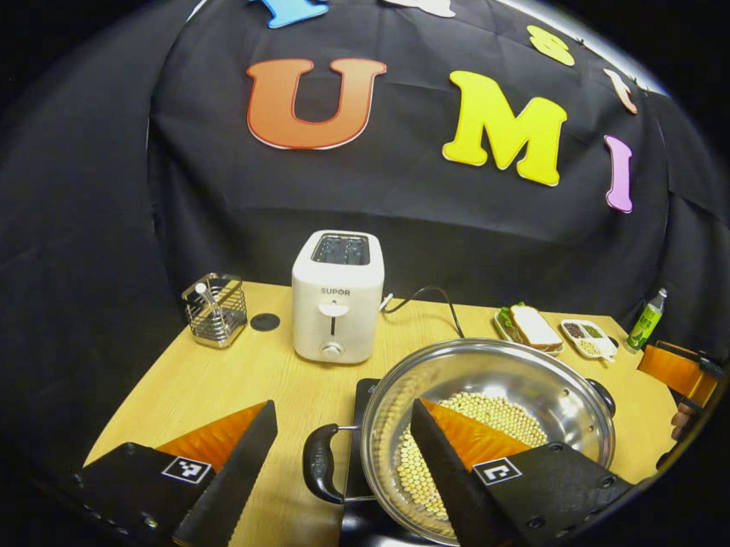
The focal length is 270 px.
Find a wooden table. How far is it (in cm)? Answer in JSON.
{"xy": [211, 389], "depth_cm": 30.2}
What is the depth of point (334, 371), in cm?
37.1
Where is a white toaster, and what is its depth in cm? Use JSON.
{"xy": [338, 297], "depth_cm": 32.5}
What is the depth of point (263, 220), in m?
0.564
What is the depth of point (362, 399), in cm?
28.2
